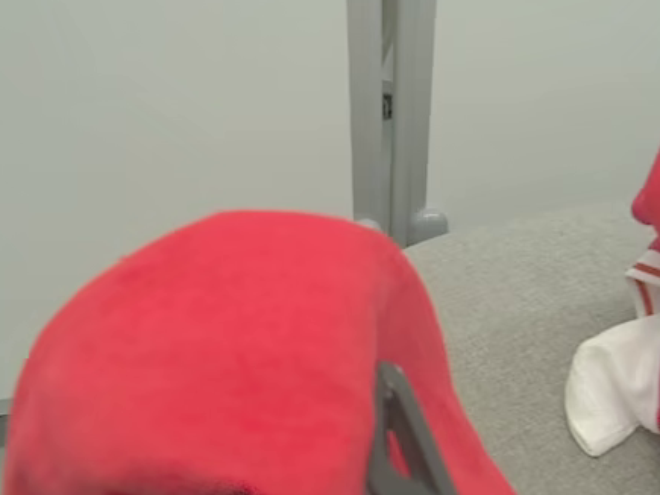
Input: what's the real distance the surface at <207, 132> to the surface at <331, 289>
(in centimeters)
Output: Approximately 63.0 cm.
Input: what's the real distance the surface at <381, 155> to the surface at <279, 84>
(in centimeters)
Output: Approximately 12.8 cm.
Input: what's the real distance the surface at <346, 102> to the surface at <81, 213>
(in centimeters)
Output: Approximately 27.5 cm.
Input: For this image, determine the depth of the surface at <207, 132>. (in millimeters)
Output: Somewhere near 709 mm.
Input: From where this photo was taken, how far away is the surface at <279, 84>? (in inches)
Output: The depth is 27.8 in.
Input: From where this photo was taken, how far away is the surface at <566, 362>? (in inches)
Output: I'd say 14.1 in.
